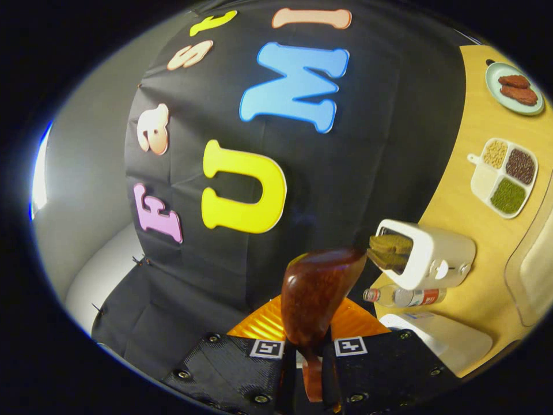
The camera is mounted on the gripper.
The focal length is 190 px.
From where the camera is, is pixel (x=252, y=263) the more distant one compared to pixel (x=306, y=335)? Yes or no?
Yes.
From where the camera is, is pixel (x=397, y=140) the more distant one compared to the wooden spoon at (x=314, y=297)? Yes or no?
Yes.
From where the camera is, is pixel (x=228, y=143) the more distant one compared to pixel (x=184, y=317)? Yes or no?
No.
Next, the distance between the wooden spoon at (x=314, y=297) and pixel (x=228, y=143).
56.8 cm.
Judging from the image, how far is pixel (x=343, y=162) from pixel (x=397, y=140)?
17.9 cm.
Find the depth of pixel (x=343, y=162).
47.5 cm.
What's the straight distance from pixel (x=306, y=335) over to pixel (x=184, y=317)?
108.6 cm.
